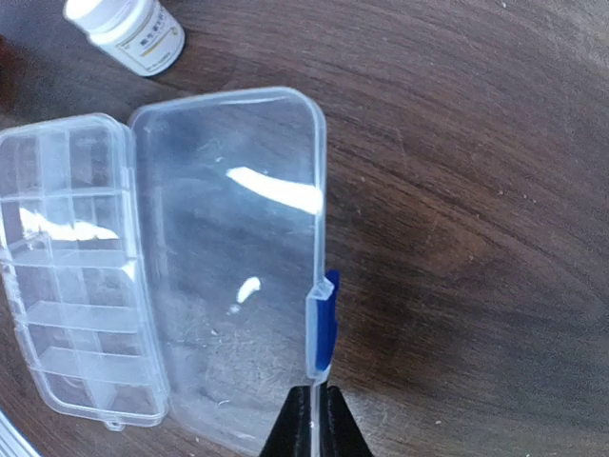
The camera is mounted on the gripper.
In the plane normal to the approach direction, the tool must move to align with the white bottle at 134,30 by 7.7 cm to the left and 12.1 cm up.
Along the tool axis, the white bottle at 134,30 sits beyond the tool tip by 6.8 cm.
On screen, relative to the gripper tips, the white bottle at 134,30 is higher.
